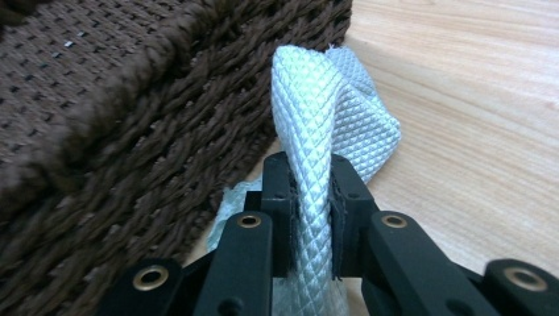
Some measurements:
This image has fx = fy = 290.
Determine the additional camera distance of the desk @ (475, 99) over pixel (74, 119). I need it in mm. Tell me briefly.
Estimated 58 millimeters.
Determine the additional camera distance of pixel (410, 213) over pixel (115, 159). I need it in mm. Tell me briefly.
Estimated 25 millimeters.
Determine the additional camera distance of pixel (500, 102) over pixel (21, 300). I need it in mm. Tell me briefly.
Estimated 52 millimeters.
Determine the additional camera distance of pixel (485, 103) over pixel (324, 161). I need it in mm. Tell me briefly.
Estimated 47 millimeters.
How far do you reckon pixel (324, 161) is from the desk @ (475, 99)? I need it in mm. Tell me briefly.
I'd say 98 millimeters.
